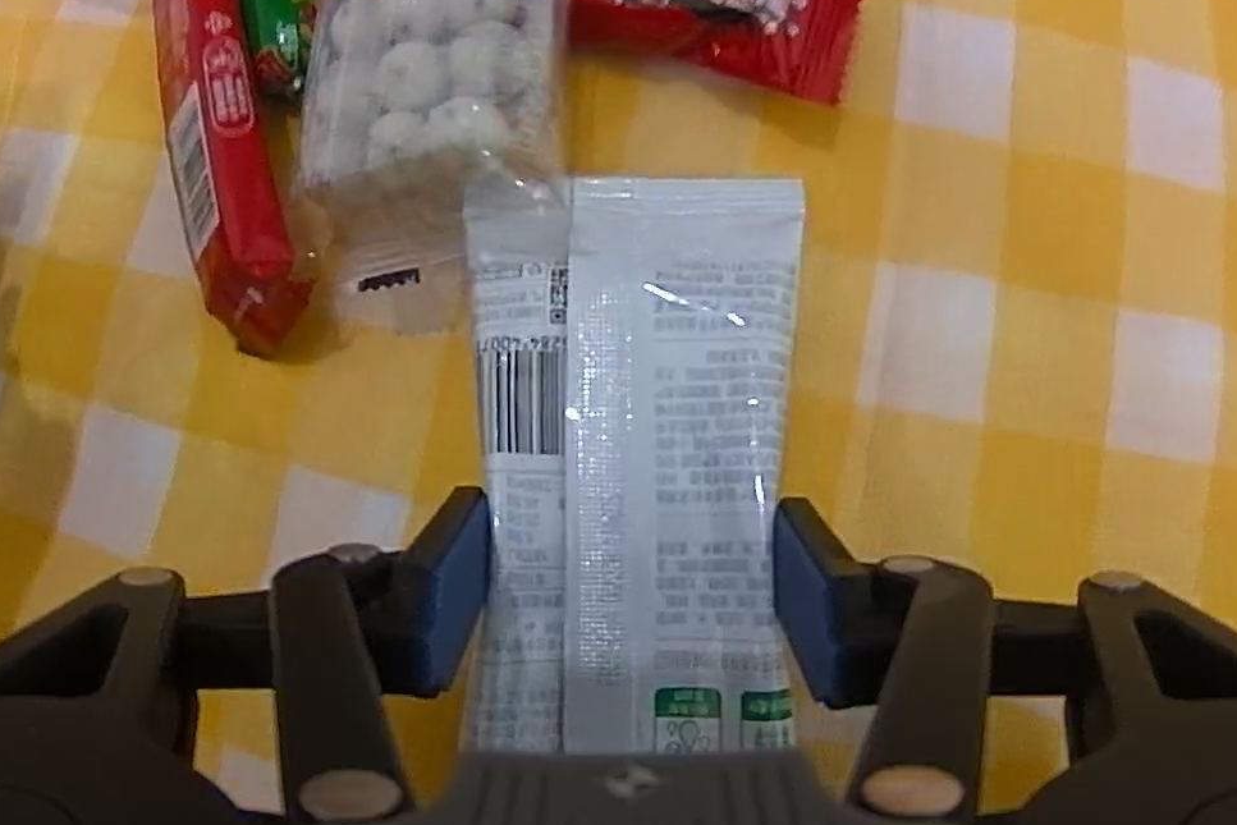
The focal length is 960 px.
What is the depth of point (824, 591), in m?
0.10
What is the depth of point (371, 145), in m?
0.18
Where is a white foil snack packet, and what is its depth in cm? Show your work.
Location: (681, 269)
Endpoints: (566, 464), (780, 467)
Size in pixels = √((780 − 566)² + (467 − 464)²) = 214 px
Real size ≈ 3.1 cm
Depth = focal length × real size / size in pixels = 960 × 3.1 / 214 = 13.9 cm
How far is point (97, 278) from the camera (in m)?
0.20
